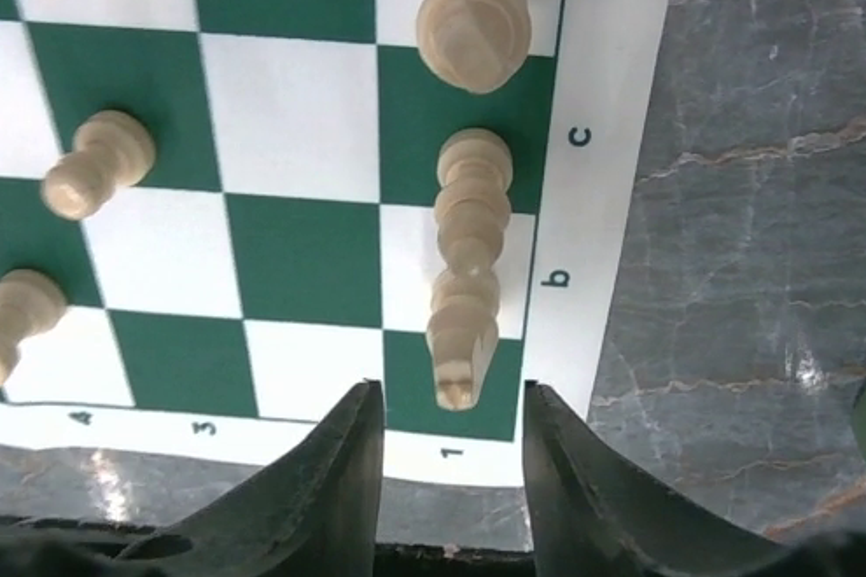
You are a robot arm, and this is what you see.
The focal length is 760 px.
**Question:** Which gripper side, right or left, should face away from the pale pawn near (x=30, y=303) for a sideways push, as the camera sees it?
**Answer:** right

**Question:** Is it false that the board near (x=245, y=275) sits right of the photo's centre?
**Answer:** yes

